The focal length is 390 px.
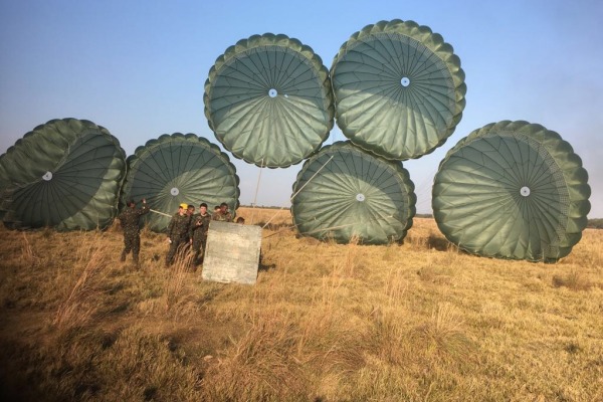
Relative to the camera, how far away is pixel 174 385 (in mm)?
3623

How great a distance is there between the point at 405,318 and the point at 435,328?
86cm

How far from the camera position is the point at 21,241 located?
1184 centimetres

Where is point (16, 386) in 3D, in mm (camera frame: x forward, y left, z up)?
(3207, 2357, -1534)

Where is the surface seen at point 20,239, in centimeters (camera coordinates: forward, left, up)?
(1238, 897, -124)

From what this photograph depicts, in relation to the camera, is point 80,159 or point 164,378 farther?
point 80,159

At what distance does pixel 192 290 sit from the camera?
708 cm

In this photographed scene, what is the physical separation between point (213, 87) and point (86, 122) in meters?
5.28

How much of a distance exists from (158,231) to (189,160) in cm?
322

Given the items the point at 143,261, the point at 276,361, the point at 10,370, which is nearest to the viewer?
the point at 10,370

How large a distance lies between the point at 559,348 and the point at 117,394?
552 centimetres

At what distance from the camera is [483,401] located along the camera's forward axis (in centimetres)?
376

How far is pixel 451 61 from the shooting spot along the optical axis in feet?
44.1

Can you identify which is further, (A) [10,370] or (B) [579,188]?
(B) [579,188]

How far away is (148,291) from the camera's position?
6.85m

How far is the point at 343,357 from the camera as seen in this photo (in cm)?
465

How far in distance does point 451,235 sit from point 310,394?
11562 mm

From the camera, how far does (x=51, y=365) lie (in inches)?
143

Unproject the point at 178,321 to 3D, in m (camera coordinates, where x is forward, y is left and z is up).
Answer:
(5.55, 1.76, -1.72)

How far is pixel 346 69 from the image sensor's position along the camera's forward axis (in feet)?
44.9

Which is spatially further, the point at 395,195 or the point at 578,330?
the point at 395,195

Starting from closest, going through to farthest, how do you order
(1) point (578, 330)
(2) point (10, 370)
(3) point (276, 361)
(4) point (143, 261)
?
(2) point (10, 370), (3) point (276, 361), (1) point (578, 330), (4) point (143, 261)

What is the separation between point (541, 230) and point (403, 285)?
796cm
